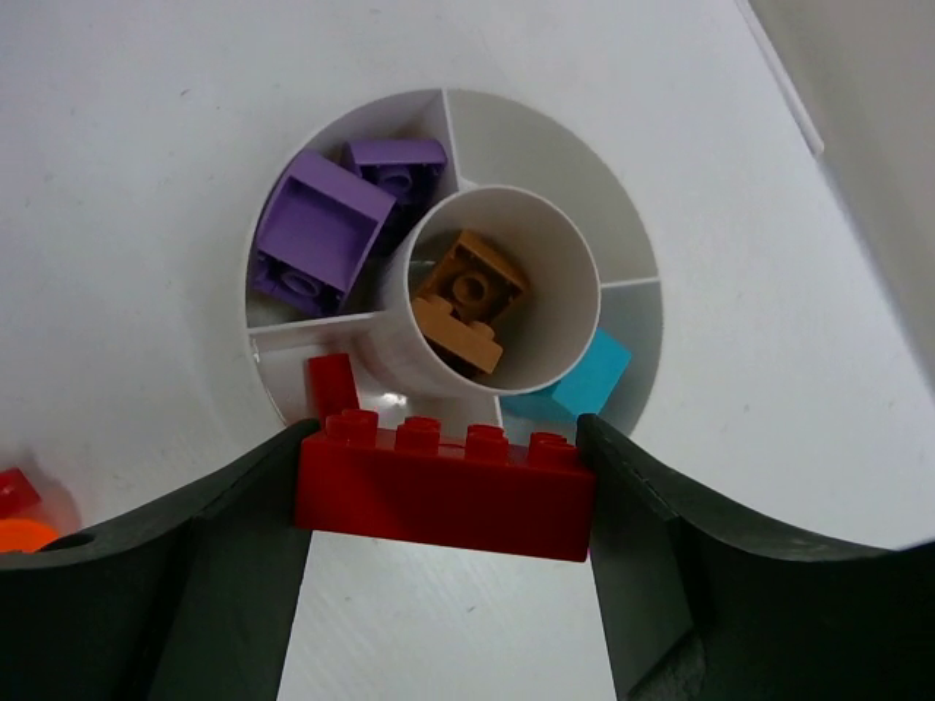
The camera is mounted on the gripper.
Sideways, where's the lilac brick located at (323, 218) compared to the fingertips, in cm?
4.0 centimetres left

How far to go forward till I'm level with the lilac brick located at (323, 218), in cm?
6.6 centimetres

